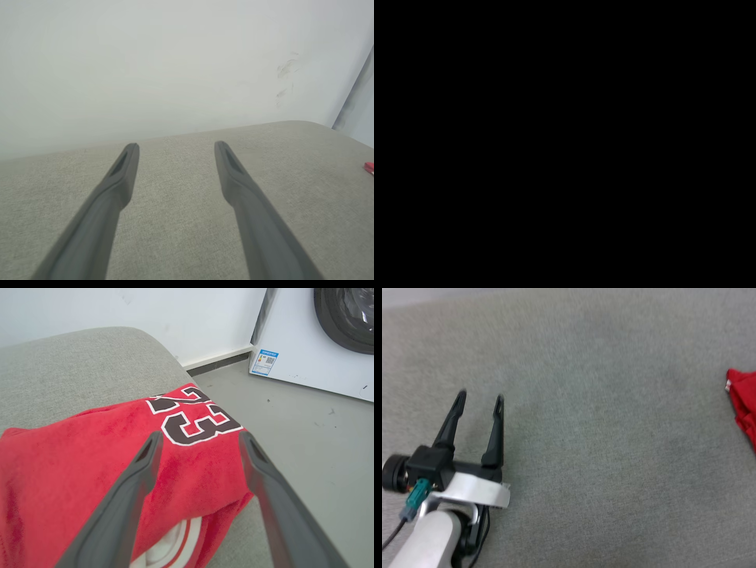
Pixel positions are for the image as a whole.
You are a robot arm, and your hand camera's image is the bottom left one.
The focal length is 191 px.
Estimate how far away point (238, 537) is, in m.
0.16
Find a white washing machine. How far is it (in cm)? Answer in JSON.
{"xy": [339, 346], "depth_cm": 71.9}
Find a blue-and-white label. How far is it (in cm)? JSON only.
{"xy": [265, 362], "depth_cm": 83.5}
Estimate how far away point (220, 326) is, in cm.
70.0
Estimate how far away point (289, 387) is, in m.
0.87
